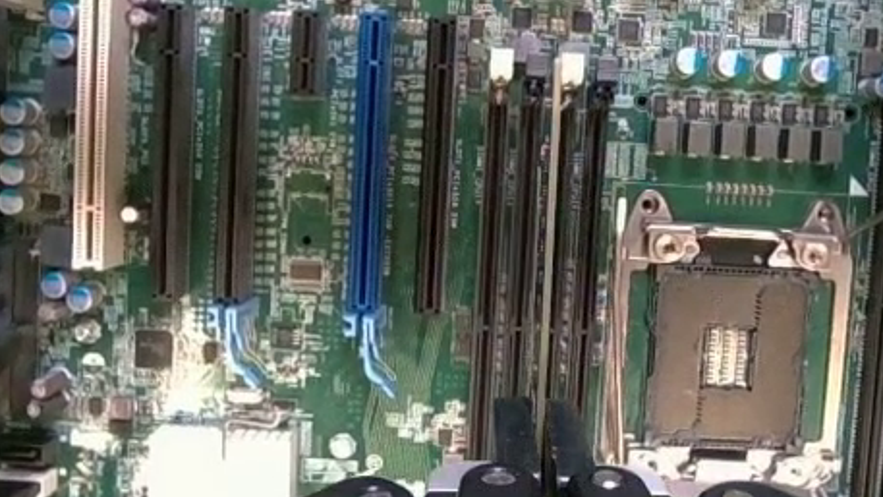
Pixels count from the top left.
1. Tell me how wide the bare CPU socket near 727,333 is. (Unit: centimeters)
4.8cm.
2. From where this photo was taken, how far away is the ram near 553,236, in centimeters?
23.6cm.
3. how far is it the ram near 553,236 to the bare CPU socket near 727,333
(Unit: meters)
0.064m.
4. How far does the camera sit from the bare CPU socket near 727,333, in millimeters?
240mm.
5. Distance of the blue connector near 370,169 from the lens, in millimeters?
232mm.
